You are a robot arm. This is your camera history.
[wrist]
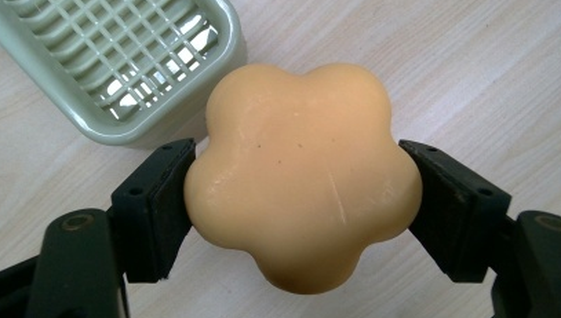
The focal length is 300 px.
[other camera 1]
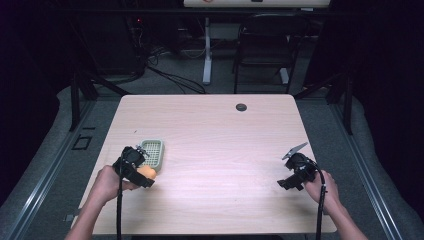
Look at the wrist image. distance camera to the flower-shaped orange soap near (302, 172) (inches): 2.7
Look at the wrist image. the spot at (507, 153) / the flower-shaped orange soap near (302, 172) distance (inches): 6.4
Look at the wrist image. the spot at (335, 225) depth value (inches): 2.7
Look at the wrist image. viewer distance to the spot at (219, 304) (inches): 6.5
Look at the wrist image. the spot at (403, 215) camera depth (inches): 2.9
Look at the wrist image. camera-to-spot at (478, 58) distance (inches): 6.6
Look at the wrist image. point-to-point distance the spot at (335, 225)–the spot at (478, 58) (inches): 6.3
